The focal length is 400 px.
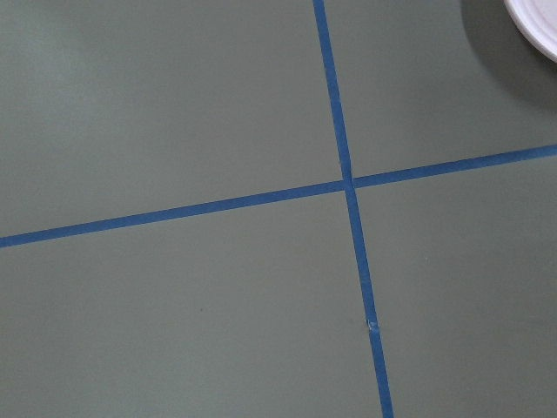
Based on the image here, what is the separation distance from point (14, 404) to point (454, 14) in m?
0.58

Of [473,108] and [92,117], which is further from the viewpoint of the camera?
[92,117]

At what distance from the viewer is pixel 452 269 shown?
0.38m

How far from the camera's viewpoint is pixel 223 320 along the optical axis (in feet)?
1.29

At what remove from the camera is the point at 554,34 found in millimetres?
360

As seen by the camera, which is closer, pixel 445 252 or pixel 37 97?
pixel 445 252

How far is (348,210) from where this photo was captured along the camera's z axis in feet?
1.27

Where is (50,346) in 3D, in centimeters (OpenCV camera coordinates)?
(-23.0, 13.6, 40.6)

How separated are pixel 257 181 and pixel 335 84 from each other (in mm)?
119

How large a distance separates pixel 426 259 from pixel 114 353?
318 millimetres

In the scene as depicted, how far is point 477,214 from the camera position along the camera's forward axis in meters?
0.38

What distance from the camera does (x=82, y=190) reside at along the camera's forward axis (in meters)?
0.41

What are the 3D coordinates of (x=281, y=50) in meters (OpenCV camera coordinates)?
(0.003, -0.156, 0.393)

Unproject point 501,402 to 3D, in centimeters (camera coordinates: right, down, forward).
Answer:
(20.7, 17.8, 37.5)

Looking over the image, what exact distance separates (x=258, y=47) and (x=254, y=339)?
0.929 ft

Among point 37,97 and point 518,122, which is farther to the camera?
point 37,97

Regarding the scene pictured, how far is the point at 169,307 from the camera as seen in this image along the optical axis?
398mm

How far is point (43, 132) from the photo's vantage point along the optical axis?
0.41 metres

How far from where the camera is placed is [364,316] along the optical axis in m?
0.39

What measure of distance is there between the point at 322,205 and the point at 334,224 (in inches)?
0.83

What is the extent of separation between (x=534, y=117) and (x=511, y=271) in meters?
0.14
